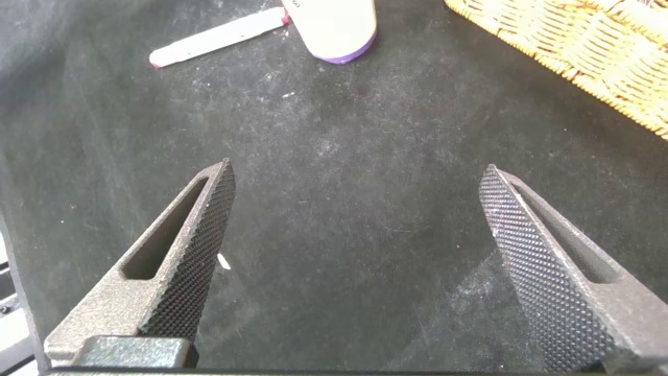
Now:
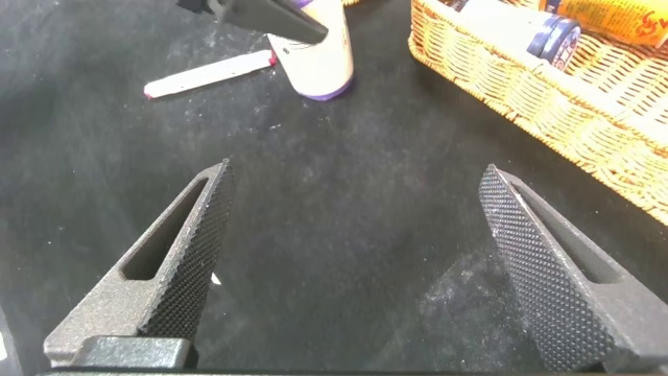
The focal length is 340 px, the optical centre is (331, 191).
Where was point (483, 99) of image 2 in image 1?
[534, 55]
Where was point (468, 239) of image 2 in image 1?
hidden
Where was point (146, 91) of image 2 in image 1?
[152, 60]
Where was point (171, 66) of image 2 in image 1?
[178, 31]
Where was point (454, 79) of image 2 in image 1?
[498, 32]
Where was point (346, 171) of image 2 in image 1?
[367, 144]
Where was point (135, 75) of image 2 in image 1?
[141, 43]
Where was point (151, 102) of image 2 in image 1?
[158, 72]
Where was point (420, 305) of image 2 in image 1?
[451, 299]
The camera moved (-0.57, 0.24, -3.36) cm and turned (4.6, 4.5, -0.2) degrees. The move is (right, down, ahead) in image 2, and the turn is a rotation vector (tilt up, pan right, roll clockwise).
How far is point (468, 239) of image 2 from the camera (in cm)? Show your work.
In image 1: hidden, so can't triangulate
Estimated depth ≈ 25.0 cm
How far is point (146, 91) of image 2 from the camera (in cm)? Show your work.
In image 1: (152, 60)
Lens distortion: small
Corrected for the turn = (152, 60) rotated by (-4.6, -4.5, 0.2) degrees = (122, 85)
Disparity in x = 122 − 146 = -24 px
Pixels from centre = 122 − 331 = -209 px
Depth = (focal length × move right − pixels from centre × move ahead) / disparity = (340 × (-0.57) − (-209) × (-3.36)) / (-24) = (-193.8 − 702.24) / (-24) = -896.04 / (-24) = 37.3 cm
